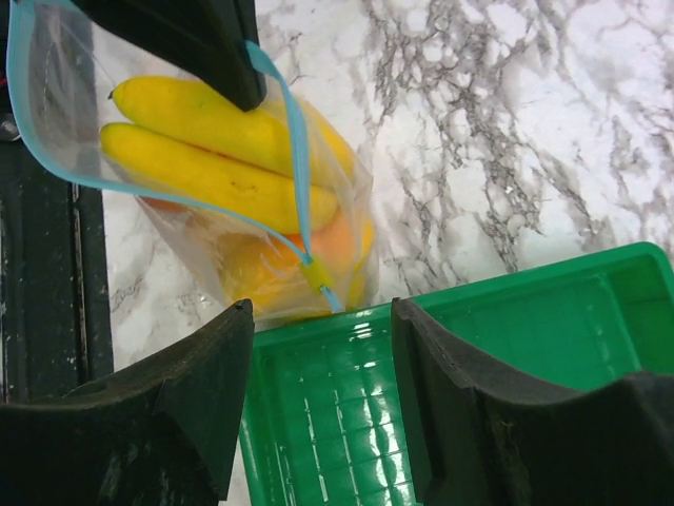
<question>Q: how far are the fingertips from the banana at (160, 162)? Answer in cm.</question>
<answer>14.1</answer>
